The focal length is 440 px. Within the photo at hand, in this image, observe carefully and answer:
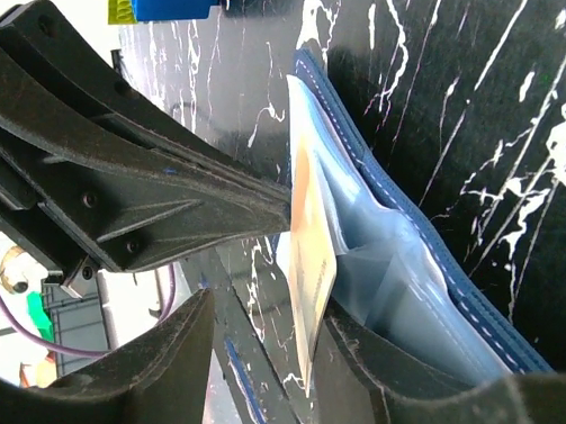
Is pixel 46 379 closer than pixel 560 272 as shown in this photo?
No

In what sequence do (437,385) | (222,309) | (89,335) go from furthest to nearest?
(89,335) → (222,309) → (437,385)

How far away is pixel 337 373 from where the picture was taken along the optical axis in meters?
0.091

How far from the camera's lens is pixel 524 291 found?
94mm

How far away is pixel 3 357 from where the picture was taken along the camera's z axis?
250.5cm

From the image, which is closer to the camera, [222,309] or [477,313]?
[477,313]

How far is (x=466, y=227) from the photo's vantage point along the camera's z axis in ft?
0.349

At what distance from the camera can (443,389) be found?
70 mm

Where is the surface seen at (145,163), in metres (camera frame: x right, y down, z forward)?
(-0.049, -0.017, 0.158)

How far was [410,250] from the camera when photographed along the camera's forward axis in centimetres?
10.8

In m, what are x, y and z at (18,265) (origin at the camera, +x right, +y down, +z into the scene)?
(-0.829, 0.168, 1.332)

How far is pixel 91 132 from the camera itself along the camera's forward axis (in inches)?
6.05

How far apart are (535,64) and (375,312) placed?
72mm

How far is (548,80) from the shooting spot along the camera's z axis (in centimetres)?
8.3

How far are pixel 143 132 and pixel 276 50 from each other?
0.209 feet

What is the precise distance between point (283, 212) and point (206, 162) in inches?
1.36

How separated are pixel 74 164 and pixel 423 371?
0.474 ft

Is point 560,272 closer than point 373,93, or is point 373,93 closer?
point 560,272

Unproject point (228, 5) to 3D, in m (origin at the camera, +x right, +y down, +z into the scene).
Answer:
(-0.027, -0.102, 0.222)

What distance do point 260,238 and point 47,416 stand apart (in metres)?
0.202

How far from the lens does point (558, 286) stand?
87 mm

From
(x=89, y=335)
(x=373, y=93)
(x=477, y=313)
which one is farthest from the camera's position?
(x=89, y=335)

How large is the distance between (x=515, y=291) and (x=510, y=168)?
2.7cm
